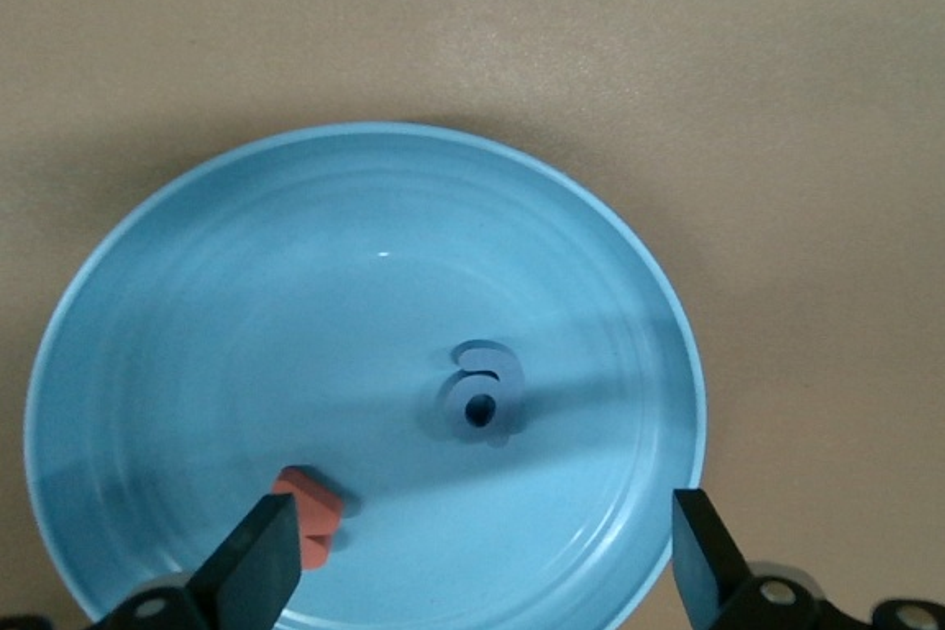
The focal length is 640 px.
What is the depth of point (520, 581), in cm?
22.3
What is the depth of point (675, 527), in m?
0.144
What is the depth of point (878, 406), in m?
0.240
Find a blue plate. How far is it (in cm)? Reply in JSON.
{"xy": [399, 310], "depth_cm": 20.2}
